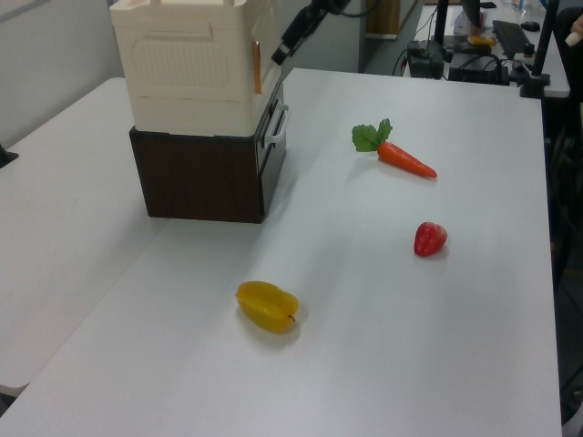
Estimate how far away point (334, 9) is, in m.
0.928
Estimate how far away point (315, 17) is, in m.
0.932
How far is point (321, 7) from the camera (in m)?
0.923
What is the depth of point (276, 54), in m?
0.965
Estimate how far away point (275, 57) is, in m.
0.970
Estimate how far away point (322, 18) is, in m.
0.974
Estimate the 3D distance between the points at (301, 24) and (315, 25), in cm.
4.7
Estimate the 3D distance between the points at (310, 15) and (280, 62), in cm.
10.0
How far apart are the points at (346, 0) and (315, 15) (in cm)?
5.6
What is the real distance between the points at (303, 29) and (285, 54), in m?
0.062
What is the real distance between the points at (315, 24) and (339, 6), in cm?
5.0
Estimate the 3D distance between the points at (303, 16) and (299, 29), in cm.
2.1
